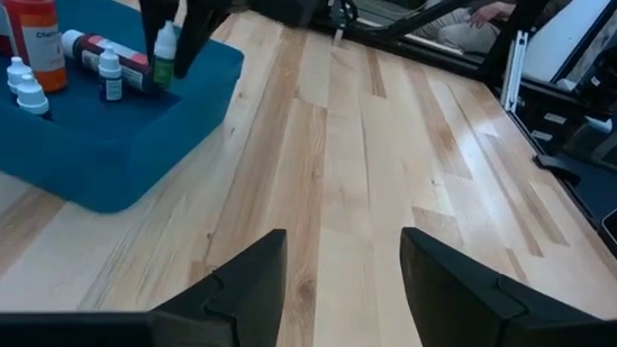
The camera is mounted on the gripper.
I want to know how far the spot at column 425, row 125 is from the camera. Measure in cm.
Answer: approximately 49.3 cm
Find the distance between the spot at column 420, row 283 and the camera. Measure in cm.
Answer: approximately 8.8 cm
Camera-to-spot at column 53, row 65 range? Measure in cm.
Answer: approximately 31.1 cm
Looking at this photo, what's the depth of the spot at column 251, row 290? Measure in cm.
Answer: approximately 6.7 cm
